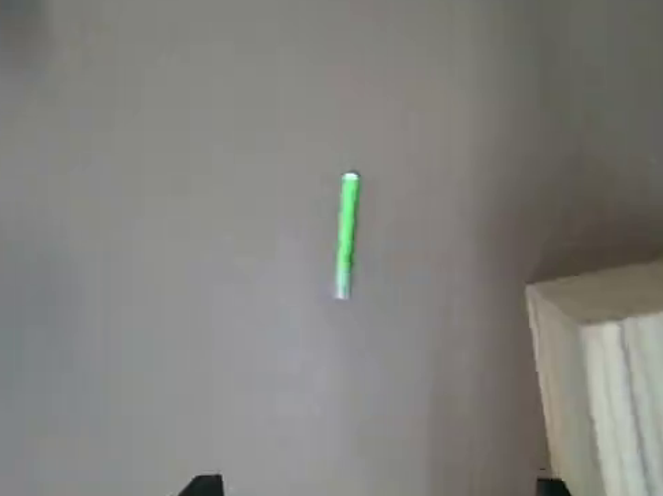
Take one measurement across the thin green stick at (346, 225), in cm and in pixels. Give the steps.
Actual size: about 13.5 cm
Endpoints: (340, 298), (351, 172)
Apparent size = sqrt((351 - 340)^2 + (298 - 172)^2) = 126 px
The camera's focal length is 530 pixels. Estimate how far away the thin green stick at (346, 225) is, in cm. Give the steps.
Depth = focal length * actual size / apparent size = 530 * 13.5 / 126 = 56.8 cm
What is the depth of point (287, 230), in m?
0.568
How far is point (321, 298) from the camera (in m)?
0.581
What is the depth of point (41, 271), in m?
0.583
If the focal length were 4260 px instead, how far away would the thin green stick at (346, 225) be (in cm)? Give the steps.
Depth = focal length * actual size / apparent size = 4260 * 13.5 / 126 = 456.4 cm
